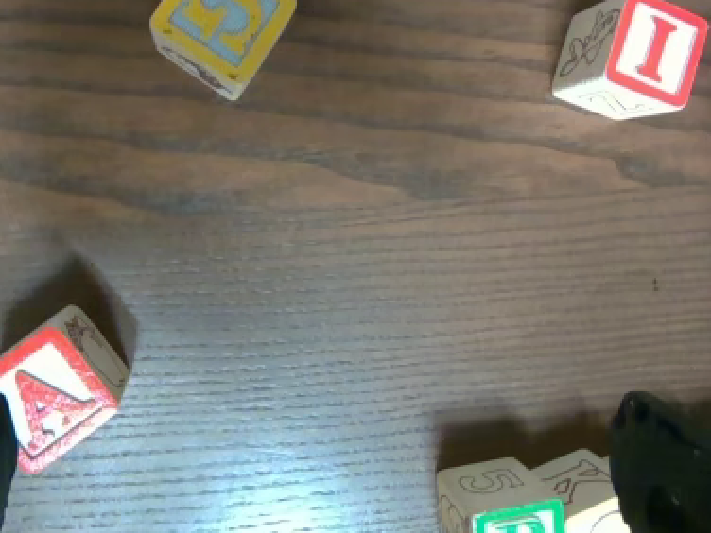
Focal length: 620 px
Input: Straight-line check: does the block near [224, 12] lie more than 0.3 m from the fingertips?
Output: nope
Input: Relative to the block near [224, 12], how far left/right, up/down and forward/back is the cube near [61, 377], using the camera's directions? [m] A rough figure will do. Positive means right and down and forward.
Output: -0.04, 0.10, -0.01
